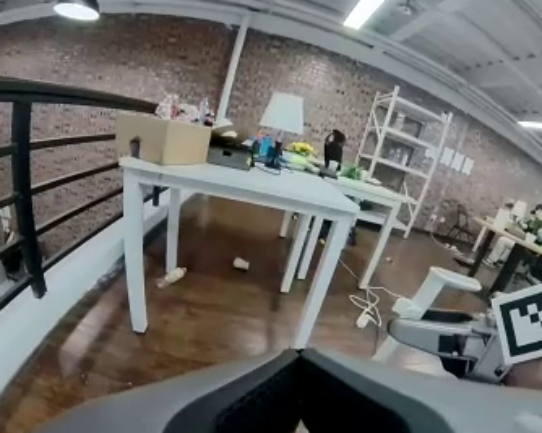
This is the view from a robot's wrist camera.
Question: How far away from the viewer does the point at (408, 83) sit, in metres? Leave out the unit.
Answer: 3.374

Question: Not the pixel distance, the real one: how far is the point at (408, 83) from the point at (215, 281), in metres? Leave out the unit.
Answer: 4.064

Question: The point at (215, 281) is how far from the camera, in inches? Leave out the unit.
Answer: 59.3

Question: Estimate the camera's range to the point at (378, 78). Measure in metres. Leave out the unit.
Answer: 3.355

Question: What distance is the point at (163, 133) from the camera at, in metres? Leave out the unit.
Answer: 0.704

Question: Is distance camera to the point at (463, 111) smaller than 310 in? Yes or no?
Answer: yes

